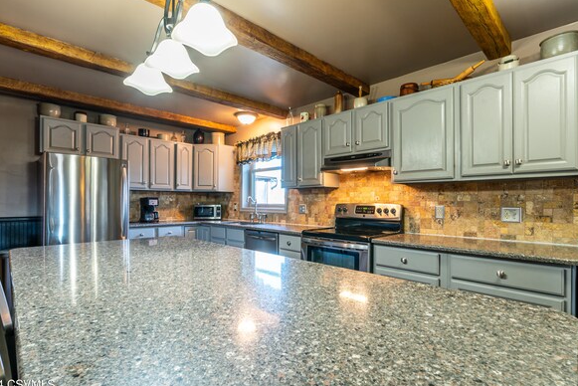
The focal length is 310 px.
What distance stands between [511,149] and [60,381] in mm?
2529

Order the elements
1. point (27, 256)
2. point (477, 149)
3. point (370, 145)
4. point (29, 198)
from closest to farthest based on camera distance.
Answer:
point (27, 256), point (477, 149), point (370, 145), point (29, 198)

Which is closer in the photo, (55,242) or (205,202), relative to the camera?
(55,242)

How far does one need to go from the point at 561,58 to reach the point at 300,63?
5.68ft

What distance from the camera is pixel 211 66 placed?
2.85 m

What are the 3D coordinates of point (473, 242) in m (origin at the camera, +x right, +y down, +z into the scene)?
(1.35, 0.36, 2.26)

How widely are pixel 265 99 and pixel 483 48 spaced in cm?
230

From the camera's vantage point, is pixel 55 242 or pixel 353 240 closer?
pixel 353 240

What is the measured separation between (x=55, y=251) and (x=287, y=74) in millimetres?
2376

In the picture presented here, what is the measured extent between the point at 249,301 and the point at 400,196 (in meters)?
2.46

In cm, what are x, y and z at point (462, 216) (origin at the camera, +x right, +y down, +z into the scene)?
(144, 19, 256)

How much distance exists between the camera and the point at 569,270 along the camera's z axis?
1645 millimetres

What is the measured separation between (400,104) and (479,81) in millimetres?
600

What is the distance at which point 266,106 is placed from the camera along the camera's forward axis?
391cm

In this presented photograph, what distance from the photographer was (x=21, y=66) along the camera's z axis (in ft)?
9.38

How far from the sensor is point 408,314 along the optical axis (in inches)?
29.5

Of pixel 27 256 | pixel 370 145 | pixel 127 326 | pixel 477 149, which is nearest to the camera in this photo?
pixel 127 326

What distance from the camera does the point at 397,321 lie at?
0.70 metres

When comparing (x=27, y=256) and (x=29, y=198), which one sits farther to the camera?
(x=29, y=198)

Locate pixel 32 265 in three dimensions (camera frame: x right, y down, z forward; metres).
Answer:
(-1.10, 0.31, 1.29)

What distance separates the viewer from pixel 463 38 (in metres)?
2.33

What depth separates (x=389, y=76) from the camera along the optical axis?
3068 millimetres

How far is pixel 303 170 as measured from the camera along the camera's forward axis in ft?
11.4
